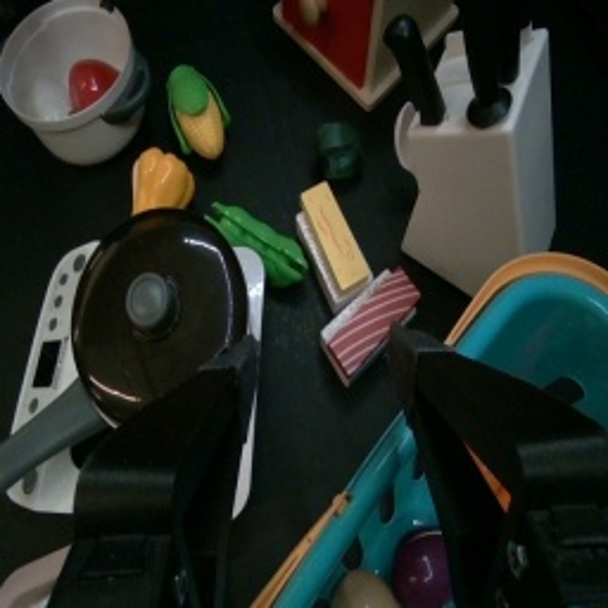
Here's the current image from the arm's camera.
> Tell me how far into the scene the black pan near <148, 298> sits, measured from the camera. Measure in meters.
About 0.217 meters from the camera.
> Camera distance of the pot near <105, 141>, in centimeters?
33.6 centimeters.
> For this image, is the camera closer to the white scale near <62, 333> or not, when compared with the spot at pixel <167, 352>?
no
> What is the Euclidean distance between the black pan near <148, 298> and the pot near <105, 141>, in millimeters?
Estimated: 184 millimeters.
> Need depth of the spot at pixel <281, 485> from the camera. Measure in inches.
About 10.2 inches from the camera.
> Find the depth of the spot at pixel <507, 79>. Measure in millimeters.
Close to 207 millimeters.
